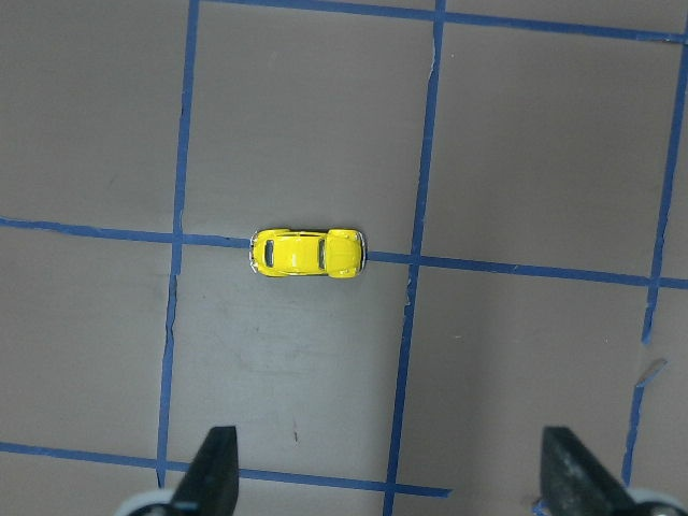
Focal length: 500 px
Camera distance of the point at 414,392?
51.3cm
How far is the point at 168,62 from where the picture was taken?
48.9cm
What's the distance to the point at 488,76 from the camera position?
48.6cm
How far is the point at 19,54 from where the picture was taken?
49.0cm
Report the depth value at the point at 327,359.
51.2cm
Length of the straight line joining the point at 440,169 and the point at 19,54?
43.1cm
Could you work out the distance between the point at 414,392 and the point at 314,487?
14.6cm
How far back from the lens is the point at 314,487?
52.3cm
